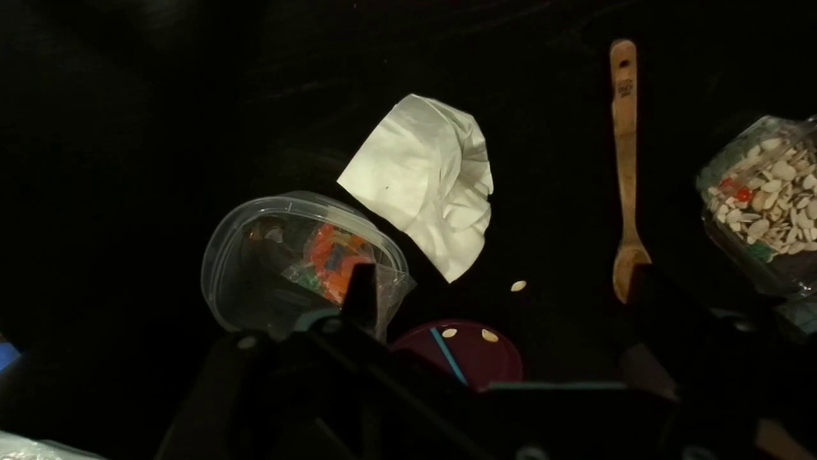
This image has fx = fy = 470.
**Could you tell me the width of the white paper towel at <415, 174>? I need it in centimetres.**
14.0

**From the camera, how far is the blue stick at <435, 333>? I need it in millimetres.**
552

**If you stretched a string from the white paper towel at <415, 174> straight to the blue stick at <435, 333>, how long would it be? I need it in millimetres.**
203

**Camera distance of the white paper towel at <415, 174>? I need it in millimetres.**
451

